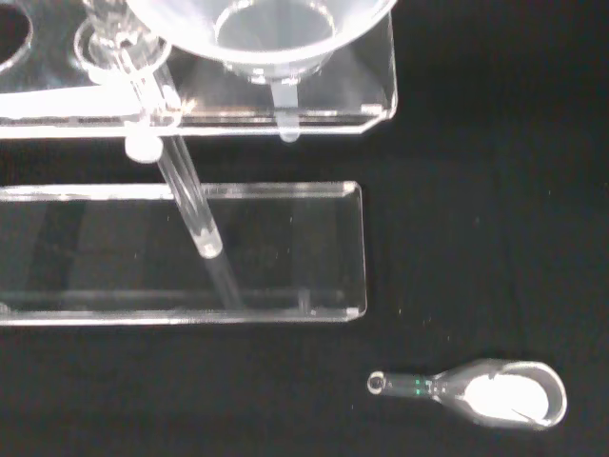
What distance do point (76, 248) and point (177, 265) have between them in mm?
69

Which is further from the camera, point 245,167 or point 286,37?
point 245,167

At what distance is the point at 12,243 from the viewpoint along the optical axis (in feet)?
1.27

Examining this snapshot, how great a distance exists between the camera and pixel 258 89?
20.3cm

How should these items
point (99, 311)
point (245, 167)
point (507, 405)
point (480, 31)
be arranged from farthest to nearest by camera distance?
point (480, 31)
point (245, 167)
point (99, 311)
point (507, 405)

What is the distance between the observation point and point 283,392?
337 millimetres

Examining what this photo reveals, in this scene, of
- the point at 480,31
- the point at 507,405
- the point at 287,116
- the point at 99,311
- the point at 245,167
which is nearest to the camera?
the point at 287,116

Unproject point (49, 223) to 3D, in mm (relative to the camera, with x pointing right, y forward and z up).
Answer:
(-172, 392, 4)

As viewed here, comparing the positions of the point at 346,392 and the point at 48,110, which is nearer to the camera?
the point at 48,110

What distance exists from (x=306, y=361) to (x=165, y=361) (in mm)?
84

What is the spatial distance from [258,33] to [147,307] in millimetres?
213

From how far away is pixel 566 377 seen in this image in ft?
1.11

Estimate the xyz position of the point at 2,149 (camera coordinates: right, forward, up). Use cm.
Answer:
(-21.9, 42.2, 5.7)

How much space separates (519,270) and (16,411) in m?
0.31

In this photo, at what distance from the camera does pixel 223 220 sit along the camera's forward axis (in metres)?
0.39

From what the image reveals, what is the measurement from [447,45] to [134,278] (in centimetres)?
29.5

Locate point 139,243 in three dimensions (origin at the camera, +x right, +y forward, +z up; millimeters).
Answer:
(-111, 384, -9)

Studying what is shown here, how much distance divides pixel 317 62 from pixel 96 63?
8.1 cm

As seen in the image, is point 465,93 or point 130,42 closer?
point 130,42

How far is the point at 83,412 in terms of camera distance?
33.5 cm

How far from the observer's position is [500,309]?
1.171 feet

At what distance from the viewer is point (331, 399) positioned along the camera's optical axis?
1.097ft

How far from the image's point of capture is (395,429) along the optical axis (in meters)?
0.33
